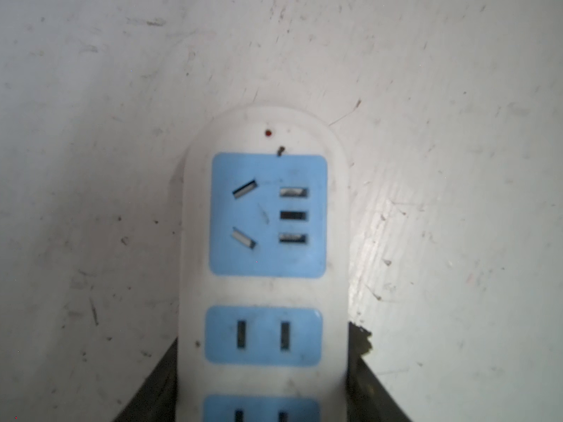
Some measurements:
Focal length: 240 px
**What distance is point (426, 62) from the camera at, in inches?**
3.7

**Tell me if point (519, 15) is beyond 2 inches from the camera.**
yes

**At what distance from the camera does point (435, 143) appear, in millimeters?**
94

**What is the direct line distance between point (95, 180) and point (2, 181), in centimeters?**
4.0

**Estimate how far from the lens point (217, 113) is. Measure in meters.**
0.089

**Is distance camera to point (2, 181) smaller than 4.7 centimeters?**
no

